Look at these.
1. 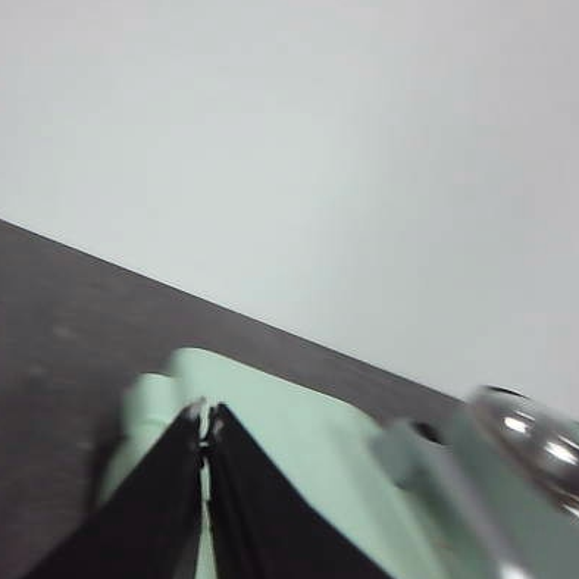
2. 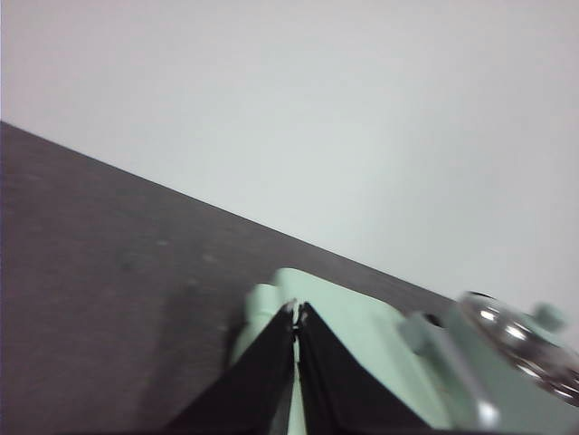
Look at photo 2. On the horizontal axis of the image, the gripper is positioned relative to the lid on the left.
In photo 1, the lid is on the right.
